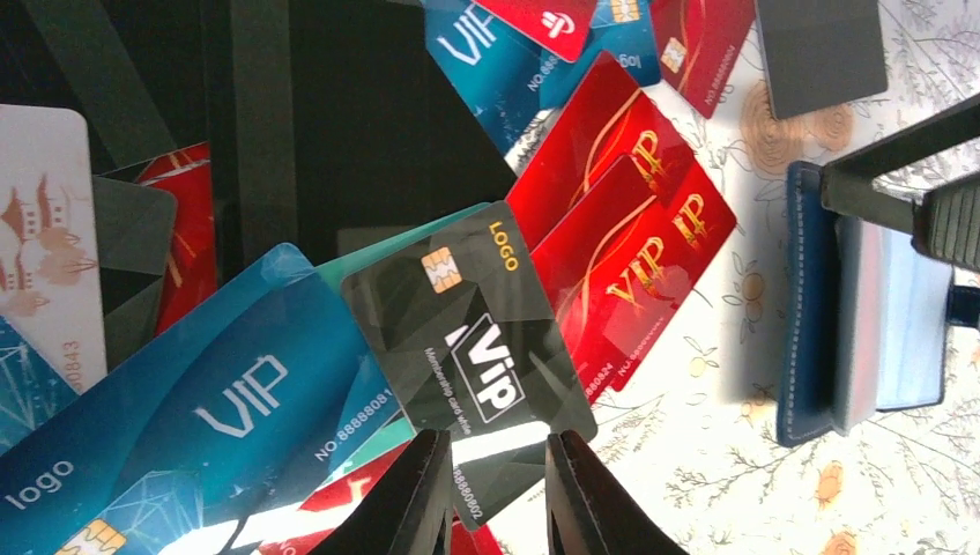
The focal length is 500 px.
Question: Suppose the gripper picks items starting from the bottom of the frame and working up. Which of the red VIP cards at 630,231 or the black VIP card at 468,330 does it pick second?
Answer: The red VIP cards

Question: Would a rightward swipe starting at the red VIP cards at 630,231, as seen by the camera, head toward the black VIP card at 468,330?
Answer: No

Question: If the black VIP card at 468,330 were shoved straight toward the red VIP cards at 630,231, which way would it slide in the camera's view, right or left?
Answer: Right

